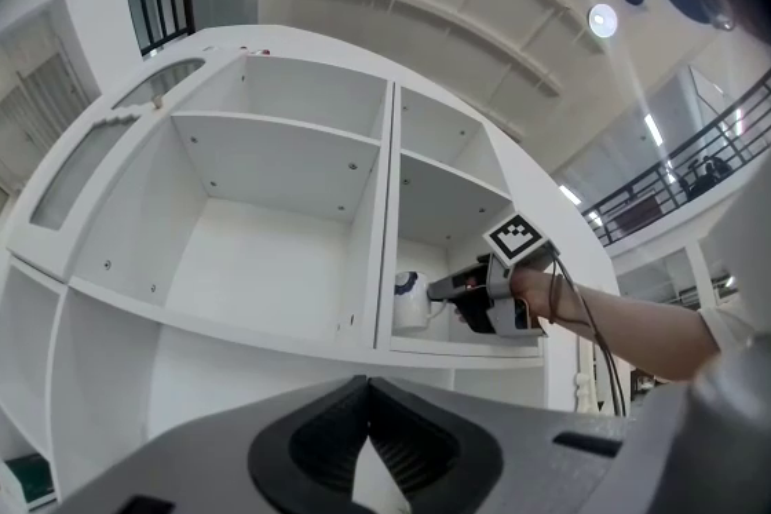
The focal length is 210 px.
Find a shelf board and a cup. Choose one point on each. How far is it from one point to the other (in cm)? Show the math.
Shelf board: at (456, 349), depth ≈ 22.8 cm
Cup: at (405, 303), depth ≈ 33.5 cm
Offset in the image plane ≈ 6.0 cm
Depth offset = 33.5 - 22.8 = 10.7 cm
Straight-line distance = sqrt(offset in the image plane^2 + depth offset^2) = sqrt(6.0^2 + 10.7^2) = 12.3 cm
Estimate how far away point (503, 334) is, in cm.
23.0
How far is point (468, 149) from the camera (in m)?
0.536
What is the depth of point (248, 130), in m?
0.281
